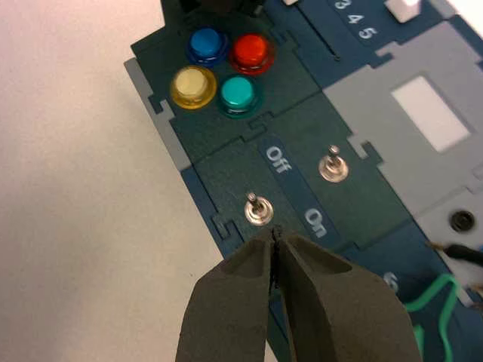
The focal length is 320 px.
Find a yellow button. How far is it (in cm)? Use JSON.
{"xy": [195, 86], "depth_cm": 21.6}
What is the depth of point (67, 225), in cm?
30.4
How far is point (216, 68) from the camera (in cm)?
22.6
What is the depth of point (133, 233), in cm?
29.4
